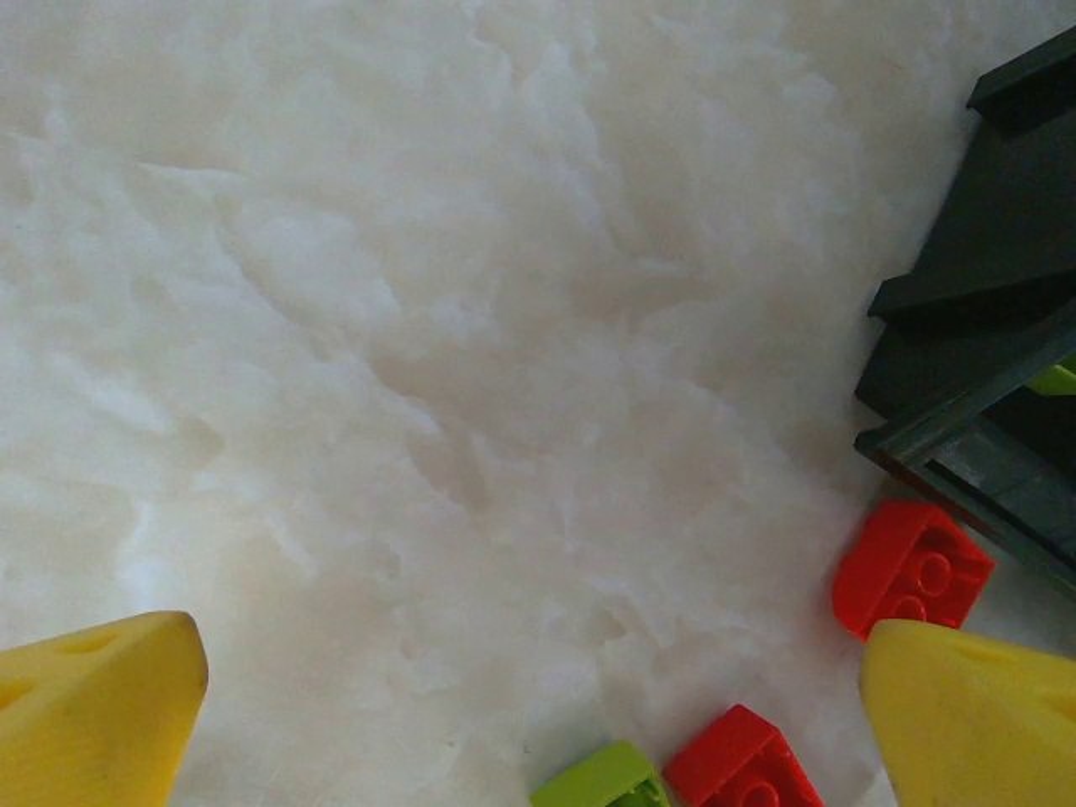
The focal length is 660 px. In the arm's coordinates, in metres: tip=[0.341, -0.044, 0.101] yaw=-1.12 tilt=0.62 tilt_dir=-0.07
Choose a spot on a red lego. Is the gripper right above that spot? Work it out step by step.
Red lego: at (913, 567)
Going straight down, the gripper lands at: (421, 557)
Gap right in the picture ≈ 0.145 m
Gap up in the picture ≈ -0.006 m
Picture right, in the arm's axes = (cos(yaw), sin(yaw)) = (cos(-1.12), sin(-1.12)) = (0.436, -0.900)
Picture up, in the arm's axes = (-sin(yaw), cos(yaw)) = (0.900, 0.436)
Move = gap right · picture right + gap up · picture up = 0.145 · (0.436, -0.900) + (-0.006) · (0.900, 0.436) = (0.058, -0.133) m
Goal = tip + move = (0.341, -0.044) + (0.058, -0.133) = (0.399, -0.177) m
Length of the move = √(0.058² + (-0.133)²) = 0.145 m
Lined up (within 0.02 m)? 0.145 ≥ 0.02, so no
